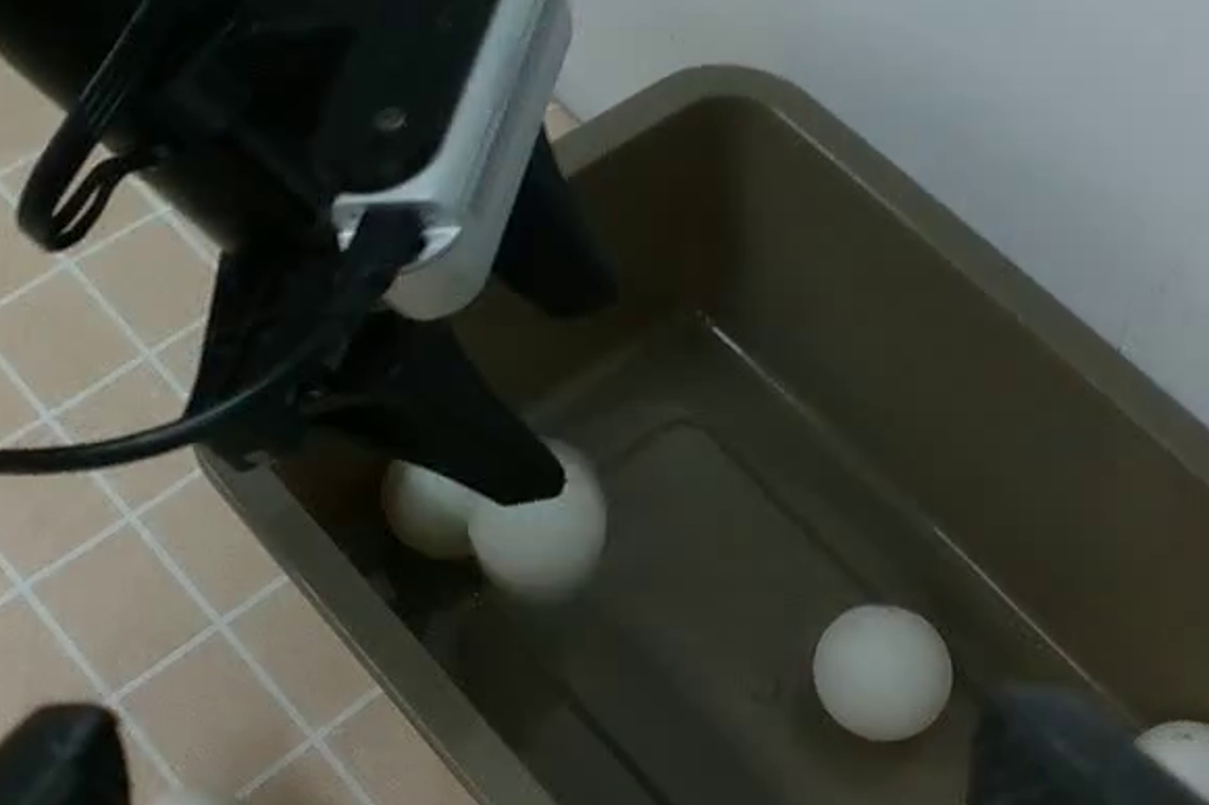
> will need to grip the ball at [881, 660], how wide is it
4.0 cm
